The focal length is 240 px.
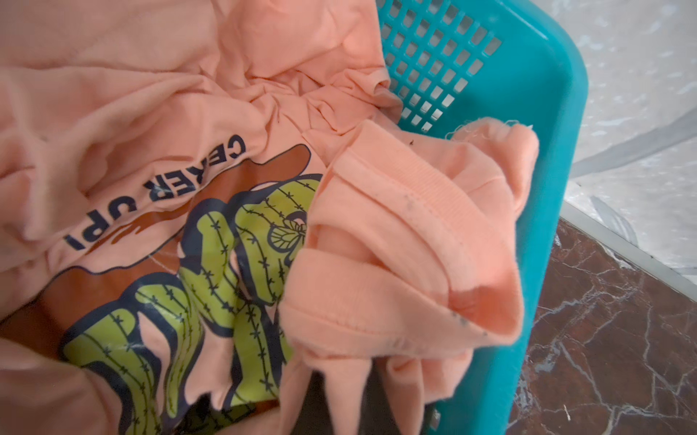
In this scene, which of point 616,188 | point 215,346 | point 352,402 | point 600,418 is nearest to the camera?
point 352,402

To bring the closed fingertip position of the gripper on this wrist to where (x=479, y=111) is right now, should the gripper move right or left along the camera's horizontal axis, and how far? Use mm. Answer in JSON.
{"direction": "right", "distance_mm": 93}

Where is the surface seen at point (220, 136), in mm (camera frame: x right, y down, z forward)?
(-74, -44, 144)

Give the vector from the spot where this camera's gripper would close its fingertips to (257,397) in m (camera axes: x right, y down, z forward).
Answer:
(-0.041, 0.029, 0.020)

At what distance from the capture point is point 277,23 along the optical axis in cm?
16.1

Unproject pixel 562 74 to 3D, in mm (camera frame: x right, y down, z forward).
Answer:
(118, -73, 133)

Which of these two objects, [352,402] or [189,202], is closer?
[352,402]

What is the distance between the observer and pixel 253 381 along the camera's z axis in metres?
0.116

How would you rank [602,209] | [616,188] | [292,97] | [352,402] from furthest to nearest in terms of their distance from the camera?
[602,209] → [616,188] → [292,97] → [352,402]

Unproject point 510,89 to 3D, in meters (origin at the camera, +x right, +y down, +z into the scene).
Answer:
(0.102, -0.074, 0.152)

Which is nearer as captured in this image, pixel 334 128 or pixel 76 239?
pixel 76 239

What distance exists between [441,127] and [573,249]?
0.619ft

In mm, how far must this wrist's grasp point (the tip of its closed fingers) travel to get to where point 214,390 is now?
61

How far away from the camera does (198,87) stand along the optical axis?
0.142m

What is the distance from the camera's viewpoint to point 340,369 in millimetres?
65

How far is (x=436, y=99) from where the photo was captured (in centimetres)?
18.5

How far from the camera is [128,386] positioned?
0.414 ft

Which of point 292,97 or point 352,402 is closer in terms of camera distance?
point 352,402

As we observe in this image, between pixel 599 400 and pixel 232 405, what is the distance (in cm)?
30.9

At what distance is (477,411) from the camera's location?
8.7 centimetres

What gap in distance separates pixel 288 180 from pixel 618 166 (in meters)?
0.292

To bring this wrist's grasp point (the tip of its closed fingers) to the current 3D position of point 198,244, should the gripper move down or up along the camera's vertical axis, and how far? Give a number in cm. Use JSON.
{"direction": "up", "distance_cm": 3.8}

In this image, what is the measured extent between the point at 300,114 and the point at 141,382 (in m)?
0.177

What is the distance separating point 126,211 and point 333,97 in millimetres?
149

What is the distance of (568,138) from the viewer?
122 mm

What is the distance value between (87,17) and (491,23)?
7.75 inches

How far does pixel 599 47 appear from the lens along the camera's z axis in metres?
0.159
